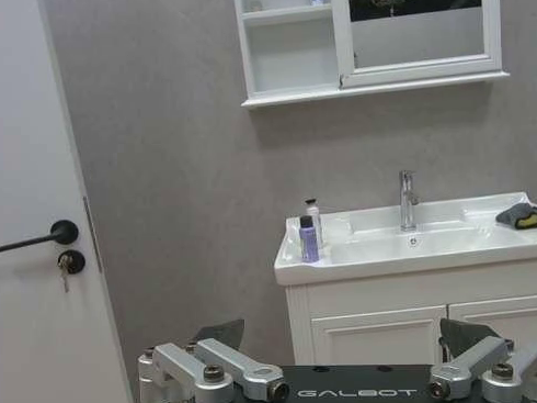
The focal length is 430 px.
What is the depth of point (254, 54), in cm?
131.8
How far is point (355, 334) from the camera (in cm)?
104.6
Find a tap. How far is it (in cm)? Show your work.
Position in the image: (410, 198)
Edge pixels: (409, 171), (409, 231)
Span in pixels = 231 - 171 = 60 px
Real span ≈ 18.8 cm
Distance = focal length × real span / span in pixels = 430 × 18.8 / 60 = 134.7 cm
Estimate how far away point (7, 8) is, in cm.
79.6
